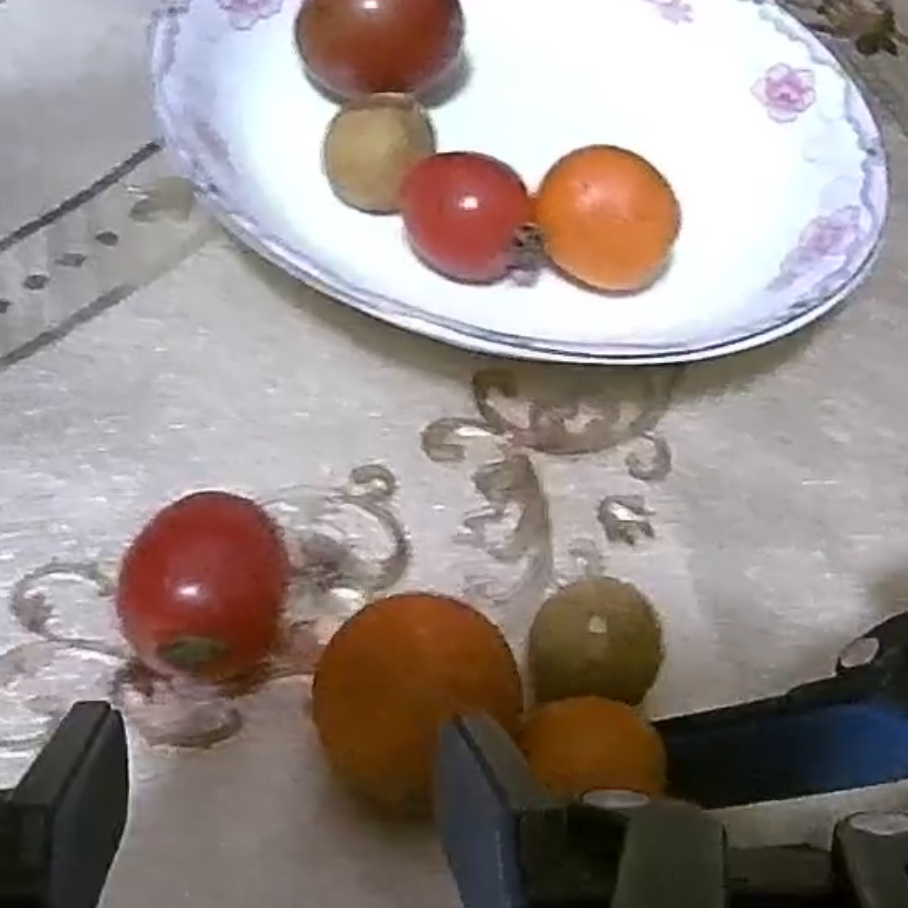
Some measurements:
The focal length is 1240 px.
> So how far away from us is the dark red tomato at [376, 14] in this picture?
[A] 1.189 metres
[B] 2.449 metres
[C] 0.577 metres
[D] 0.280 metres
D
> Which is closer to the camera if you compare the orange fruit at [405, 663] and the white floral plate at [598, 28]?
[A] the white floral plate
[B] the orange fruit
B
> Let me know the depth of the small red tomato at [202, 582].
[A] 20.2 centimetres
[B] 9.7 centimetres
A
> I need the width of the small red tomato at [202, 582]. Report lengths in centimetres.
2.8 centimetres.
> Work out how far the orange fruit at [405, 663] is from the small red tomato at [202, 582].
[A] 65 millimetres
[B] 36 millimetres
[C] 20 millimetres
B
